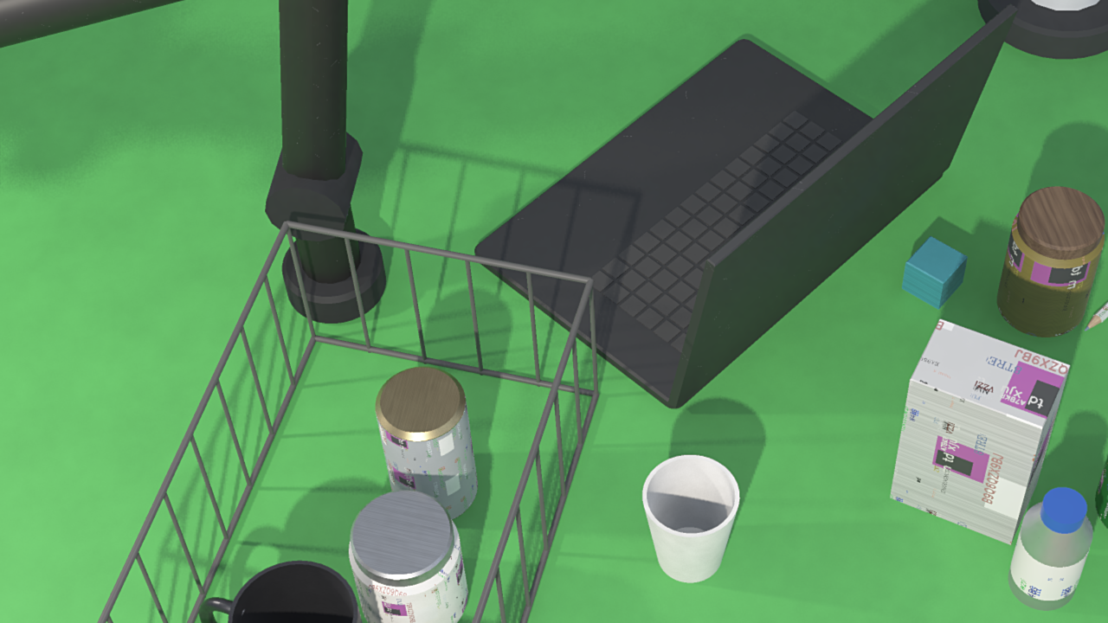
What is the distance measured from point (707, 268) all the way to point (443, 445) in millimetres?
231

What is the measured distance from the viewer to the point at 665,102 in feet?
5.69

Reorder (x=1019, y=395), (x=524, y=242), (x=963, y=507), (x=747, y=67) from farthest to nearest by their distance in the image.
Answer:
(x=747, y=67) → (x=524, y=242) → (x=963, y=507) → (x=1019, y=395)

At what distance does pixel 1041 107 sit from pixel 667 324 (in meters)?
0.41

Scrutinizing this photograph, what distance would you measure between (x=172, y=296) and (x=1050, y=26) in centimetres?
80.6

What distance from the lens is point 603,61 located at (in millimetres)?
1786

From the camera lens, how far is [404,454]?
55.71 inches

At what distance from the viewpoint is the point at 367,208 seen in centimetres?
168.9

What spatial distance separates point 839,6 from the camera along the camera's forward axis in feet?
5.96

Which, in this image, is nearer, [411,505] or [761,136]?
[411,505]

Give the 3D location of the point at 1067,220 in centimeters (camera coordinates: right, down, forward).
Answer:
(39.5, -7.0, 149.8)

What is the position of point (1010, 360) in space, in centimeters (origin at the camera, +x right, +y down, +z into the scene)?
(32.1, 3.4, 136.9)

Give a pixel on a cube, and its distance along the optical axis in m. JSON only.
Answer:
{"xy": [934, 272], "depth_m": 1.573}

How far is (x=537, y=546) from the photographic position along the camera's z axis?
1.48 metres

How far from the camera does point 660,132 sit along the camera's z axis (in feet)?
5.62

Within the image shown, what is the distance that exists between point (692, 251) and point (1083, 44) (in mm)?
419

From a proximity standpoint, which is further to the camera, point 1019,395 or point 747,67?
point 747,67

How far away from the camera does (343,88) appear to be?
1.43 metres
